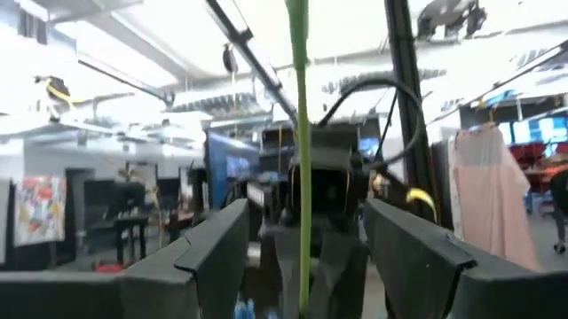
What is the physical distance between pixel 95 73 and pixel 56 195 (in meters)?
2.880

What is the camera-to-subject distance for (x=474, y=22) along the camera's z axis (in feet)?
10.183

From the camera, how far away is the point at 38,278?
35 mm

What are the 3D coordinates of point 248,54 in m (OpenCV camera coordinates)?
(-0.307, -0.888, 2.363)

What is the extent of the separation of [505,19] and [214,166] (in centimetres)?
372.4

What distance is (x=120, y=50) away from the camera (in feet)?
11.324

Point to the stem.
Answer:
[301, 133]

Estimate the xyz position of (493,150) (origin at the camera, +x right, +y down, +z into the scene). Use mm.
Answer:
(2410, -140, 3320)

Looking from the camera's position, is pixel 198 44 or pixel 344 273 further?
pixel 198 44

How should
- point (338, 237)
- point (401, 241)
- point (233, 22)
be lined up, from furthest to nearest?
1. point (233, 22)
2. point (338, 237)
3. point (401, 241)

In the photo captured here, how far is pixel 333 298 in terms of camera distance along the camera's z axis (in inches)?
6.55

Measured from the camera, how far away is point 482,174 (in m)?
3.453

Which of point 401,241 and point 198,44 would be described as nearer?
point 401,241

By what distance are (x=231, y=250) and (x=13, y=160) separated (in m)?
6.236

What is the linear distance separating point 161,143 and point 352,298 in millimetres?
5498

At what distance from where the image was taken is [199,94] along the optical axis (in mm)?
4492

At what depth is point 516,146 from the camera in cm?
437.5

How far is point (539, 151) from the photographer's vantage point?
427.2 cm
